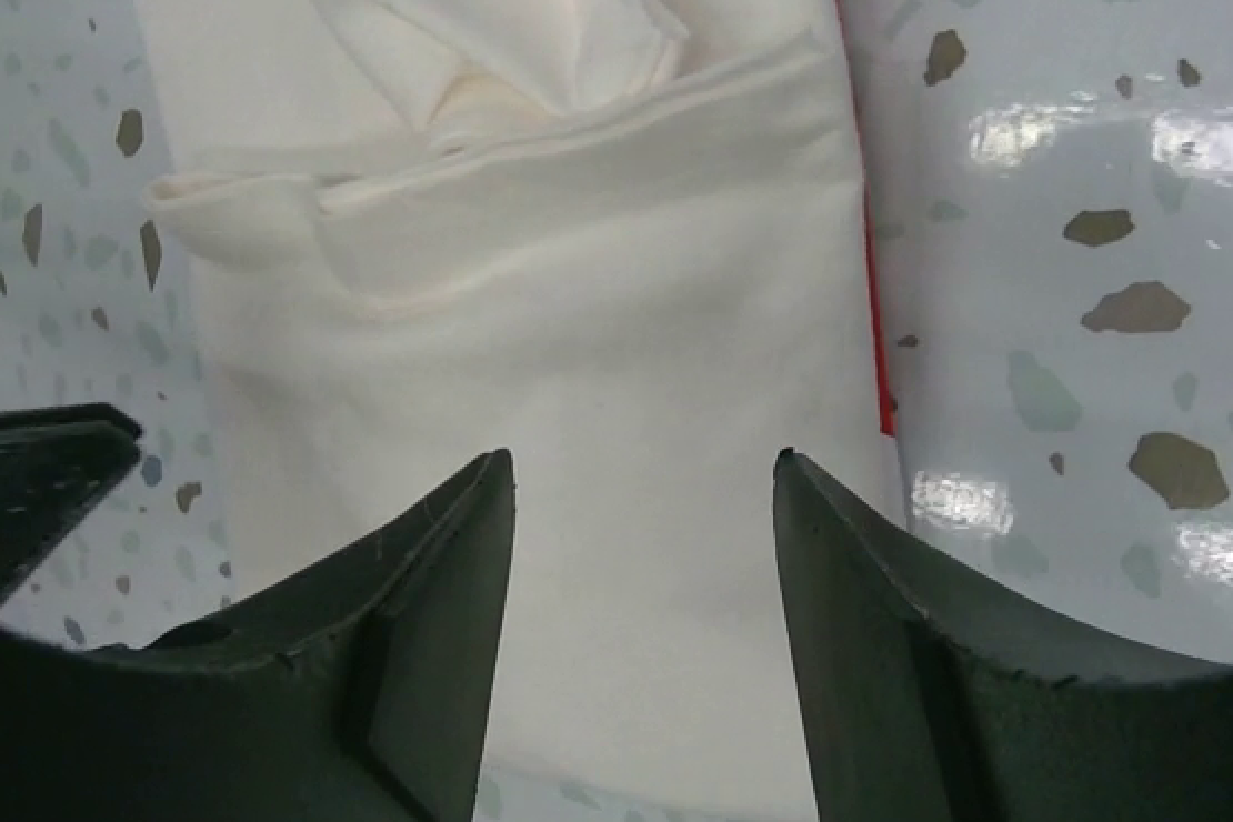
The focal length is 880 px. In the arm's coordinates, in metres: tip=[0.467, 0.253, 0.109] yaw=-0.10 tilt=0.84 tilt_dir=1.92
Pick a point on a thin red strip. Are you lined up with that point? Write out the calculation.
Thin red strip: at (878, 338)
Spot straight below the gripper: (796, 392)
Offset right in the picture ≈ 0.021 m
Offset up in the picture ≈ 0.016 m
Picture right, in the arm's axes = (cos(yaw), sin(yaw)) = (cos(-0.10), sin(-0.10)) = (0.995, -0.100)
Picture up, in the arm's axes = (-sin(yaw), cos(yaw)) = (0.100, 0.995)
Move = offset right · picture right + offset up · picture up = 0.021 · (0.995, -0.100) + 0.016 · (0.100, 0.995) = (0.022, 0.014) m
Goal = tip + move = (0.467, 0.253) + (0.022, 0.014) = (0.489, 0.267) m
Length of the move = √(0.022² + 0.014²) = 0.026 m
Lined up (within 0.02 m)? 0.026 ≥ 0.02, so no
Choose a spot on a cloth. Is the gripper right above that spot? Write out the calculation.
Cloth: at (587, 312)
Spot straight below the gripper: (796, 392)
Offset right in the picture ≈ -0.061 m
Offset up in the picture ≈ 0.020 m
Picture right, in the arm's axes = (cos(yaw), sin(yaw)) = (cos(-0.10), sin(-0.10)) = (0.995, -0.100)
Picture up, in the arm's axes = (-sin(yaw), cos(yaw)) = (0.100, 0.995)
Move = offset right · picture right + offset up · picture up = -0.061 · (0.995, -0.100) + 0.020 · (0.100, 0.995) = (-0.059, 0.026) m
Goal = tip + move = (0.467, 0.253) + (-0.059, 0.026) = (0.408, 0.279) m
Length of the move = √((-0.059)² + 0.026²) = 0.064 m
Lined up (within 0.02 m)? 0.064 ≥ 0.02, so no
